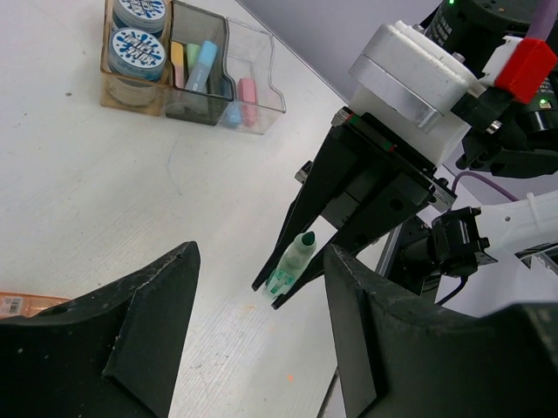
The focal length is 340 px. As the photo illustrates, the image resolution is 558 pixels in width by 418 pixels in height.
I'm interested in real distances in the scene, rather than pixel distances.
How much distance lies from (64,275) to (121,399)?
0.316 metres

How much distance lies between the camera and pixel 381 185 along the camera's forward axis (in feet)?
0.638

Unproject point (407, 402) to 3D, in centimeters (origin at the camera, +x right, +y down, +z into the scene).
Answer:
(2.5, 3.5, 6.3)

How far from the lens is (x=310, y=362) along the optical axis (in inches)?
16.94

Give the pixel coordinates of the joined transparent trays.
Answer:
(262, 97)

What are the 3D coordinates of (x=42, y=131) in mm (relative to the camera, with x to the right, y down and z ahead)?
(-261, -91, 384)

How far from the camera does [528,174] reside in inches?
9.67

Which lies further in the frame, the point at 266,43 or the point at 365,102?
the point at 266,43

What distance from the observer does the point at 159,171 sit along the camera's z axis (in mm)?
435

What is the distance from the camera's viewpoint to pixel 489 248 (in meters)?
0.436

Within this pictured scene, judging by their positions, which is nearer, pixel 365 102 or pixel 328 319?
pixel 365 102

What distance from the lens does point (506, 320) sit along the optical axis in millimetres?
37

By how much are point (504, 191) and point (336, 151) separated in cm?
65.8

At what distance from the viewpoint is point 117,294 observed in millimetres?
88

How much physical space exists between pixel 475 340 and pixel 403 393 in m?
0.028

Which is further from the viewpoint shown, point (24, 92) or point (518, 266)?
point (518, 266)

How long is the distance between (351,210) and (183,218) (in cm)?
25.7

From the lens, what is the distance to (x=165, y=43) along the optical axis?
456 mm
